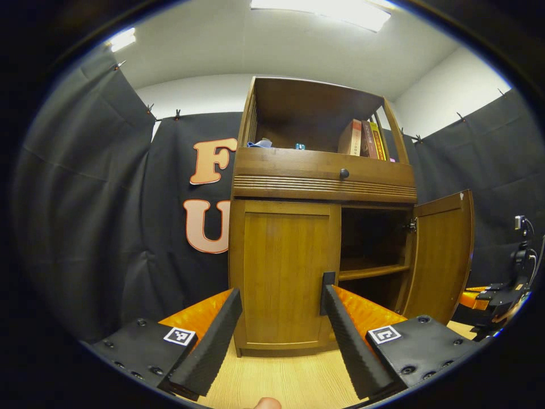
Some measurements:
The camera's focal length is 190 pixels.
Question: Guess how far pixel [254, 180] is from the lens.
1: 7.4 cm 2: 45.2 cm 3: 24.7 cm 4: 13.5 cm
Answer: 2

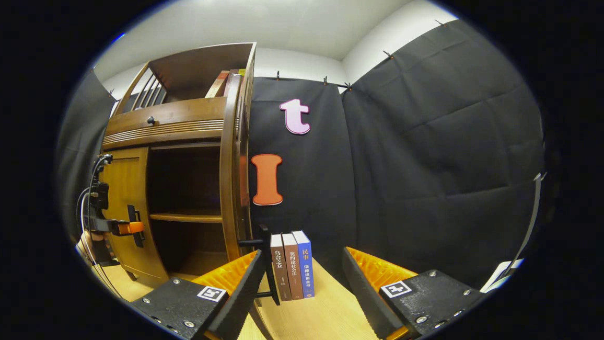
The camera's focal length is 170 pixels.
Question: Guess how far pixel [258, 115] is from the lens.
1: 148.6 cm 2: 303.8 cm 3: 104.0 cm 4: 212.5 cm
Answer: 3

